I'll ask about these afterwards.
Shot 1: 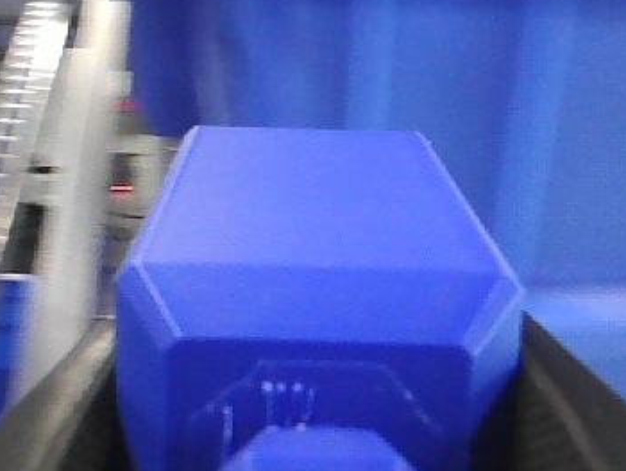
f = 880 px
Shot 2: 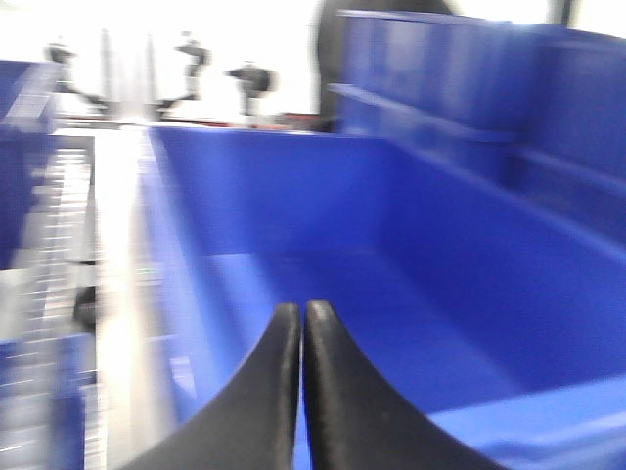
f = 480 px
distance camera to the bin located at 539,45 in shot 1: 32.5 cm
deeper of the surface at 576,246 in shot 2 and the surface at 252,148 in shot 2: the surface at 252,148 in shot 2
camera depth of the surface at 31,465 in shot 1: 8.2 cm
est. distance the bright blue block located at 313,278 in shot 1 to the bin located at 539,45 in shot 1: 25.9 cm
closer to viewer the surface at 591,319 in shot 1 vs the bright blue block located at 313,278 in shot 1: the bright blue block located at 313,278 in shot 1
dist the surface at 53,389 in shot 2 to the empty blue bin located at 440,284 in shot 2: 41.9 cm
